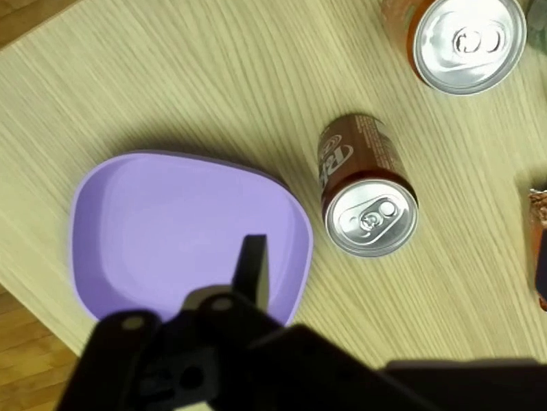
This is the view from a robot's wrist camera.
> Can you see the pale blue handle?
No
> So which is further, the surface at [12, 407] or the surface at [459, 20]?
surface at [12, 407]
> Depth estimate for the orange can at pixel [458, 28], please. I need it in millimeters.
232
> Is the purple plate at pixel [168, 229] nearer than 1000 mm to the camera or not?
Yes
